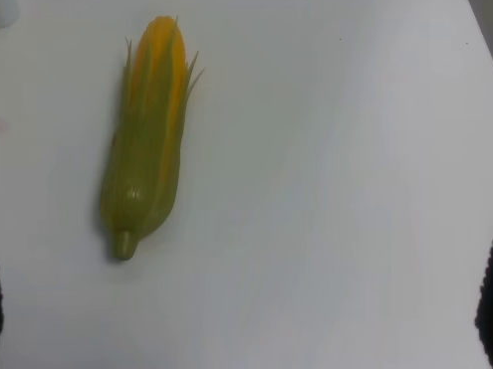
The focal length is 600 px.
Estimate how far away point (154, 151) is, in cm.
38.0
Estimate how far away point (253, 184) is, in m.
0.416
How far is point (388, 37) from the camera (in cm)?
50.5
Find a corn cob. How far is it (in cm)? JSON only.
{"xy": [146, 148], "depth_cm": 38.0}
